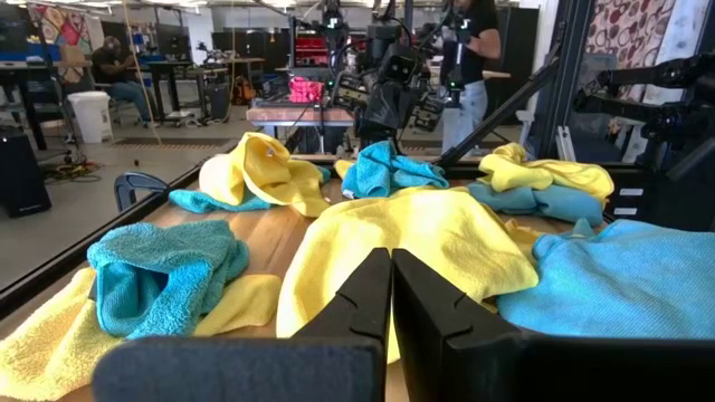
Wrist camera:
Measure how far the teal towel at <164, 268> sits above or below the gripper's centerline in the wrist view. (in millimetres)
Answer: I'd say 92 mm down.
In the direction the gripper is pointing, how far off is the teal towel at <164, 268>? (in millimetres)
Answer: 157 mm ahead.
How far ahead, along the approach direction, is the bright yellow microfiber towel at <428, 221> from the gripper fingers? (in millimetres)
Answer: The bright yellow microfiber towel at <428, 221>: 243 mm.
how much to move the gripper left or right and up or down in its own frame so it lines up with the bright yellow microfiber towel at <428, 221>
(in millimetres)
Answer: Move 58 mm right and 86 mm down.
